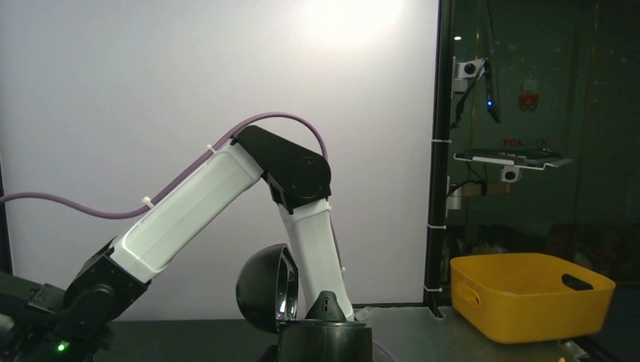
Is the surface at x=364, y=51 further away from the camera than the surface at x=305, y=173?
yep
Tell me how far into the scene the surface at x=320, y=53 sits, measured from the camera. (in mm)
Around 746 mm.
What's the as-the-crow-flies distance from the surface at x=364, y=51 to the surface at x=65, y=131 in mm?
~699 mm
